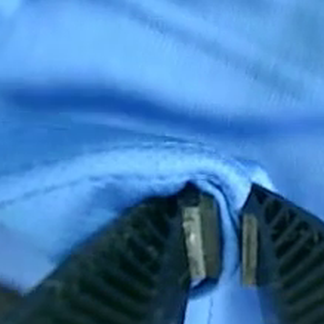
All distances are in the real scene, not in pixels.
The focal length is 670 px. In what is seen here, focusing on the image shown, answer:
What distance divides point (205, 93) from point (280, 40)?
1.9cm

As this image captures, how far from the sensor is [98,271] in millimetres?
103

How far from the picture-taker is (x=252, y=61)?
5.45 inches

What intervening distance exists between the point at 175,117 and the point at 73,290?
5.2cm

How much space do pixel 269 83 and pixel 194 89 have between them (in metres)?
0.02

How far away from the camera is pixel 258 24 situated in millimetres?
137

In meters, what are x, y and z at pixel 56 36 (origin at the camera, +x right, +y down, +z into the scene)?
(-0.021, -0.026, 0.140)

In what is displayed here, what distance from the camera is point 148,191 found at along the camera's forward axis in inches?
5.07

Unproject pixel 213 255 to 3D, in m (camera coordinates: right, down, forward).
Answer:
(0.009, 0.017, 0.124)

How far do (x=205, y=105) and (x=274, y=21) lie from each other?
0.02 metres

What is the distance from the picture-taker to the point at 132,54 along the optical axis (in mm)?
139

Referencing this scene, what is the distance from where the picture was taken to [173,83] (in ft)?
0.46

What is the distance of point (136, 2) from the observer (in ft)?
0.45

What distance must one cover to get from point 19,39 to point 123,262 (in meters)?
0.06

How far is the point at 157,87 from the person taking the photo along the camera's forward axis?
0.14m

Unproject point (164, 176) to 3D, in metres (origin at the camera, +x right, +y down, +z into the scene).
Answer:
(0.001, 0.003, 0.128)

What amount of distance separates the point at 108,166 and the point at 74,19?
1.28 inches

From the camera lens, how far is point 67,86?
141mm
